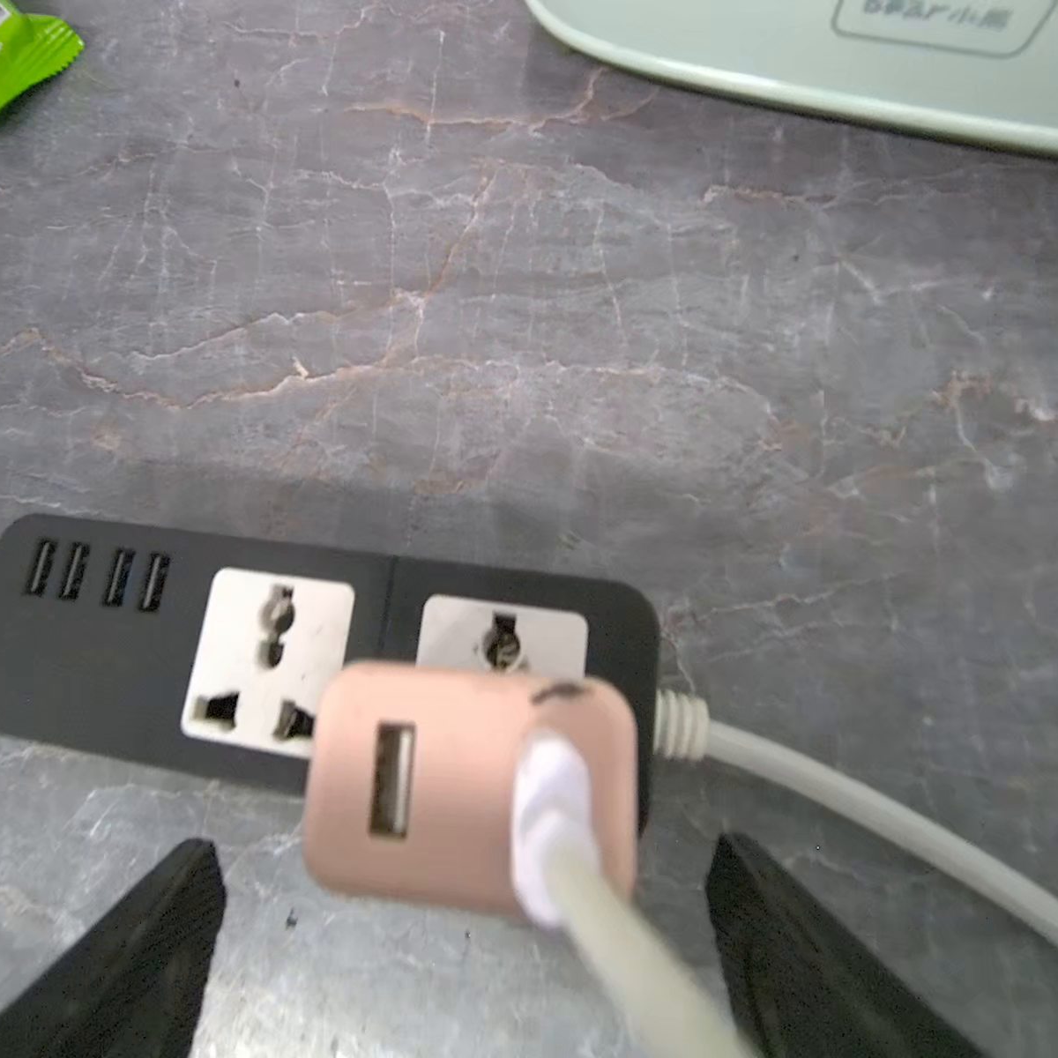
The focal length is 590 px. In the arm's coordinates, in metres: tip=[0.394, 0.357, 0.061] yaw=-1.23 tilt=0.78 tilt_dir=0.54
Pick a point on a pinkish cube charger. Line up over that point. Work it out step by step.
Pinkish cube charger: pixel (467, 787)
Going straight down, the gripper lands at: (472, 864)
Gap right in the picture ~ 0.005 m
Gap up in the picture ~ 0.014 m
Picture right, in the arm's axes = (cos(yaw), sin(yaw)) = (cos(-1.23), sin(-1.23)) = (0.334, -0.942)
Picture up, in the arm's axes = (-sin(yaw), cos(yaw)) = (0.942, 0.334)
Move = gap right * picture right + gap up * picture up = 0.005 * (0.334, -0.942) + 0.014 * (0.942, 0.334) = (0.015, 0.000) m
Target = tip + move = (0.394, 0.357) + (0.015, 0.000) = (0.409, 0.357) m
Length of the move = sqrt(0.015**2 + 0.000**2) = 0.015 m
Lined up before the move (within 0.02 m)? 0.015 < 0.02, so yes
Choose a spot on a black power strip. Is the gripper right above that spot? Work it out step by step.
Black power strip: pixel (98, 659)
Going straight down, the gripper lands at: (472, 864)
Gap right in the picture ~ -0.089 m
Gap up in the picture ~ 0.033 m
Picture right, in the arm's axes = (cos(yaw), sin(yaw)) = (cos(-1.23), sin(-1.23)) = (0.334, -0.942)
Picture up, in the arm's axes = (-sin(yaw), cos(yaw)) = (0.942, 0.334)
Move = gap right * picture right + gap up * picture up = -0.089 * (0.334, -0.942) + 0.033 * (0.942, 0.334) = (0.001, 0.095) m
Target = tip + move = (0.394, 0.357) + (0.001, 0.095) = (0.395, 0.452) m
Length of the move = sqrt(0.001**2 + 0.095**2) = 0.095 m
Lined up (within 0.02 m)? 0.095 >= 0.02, so no
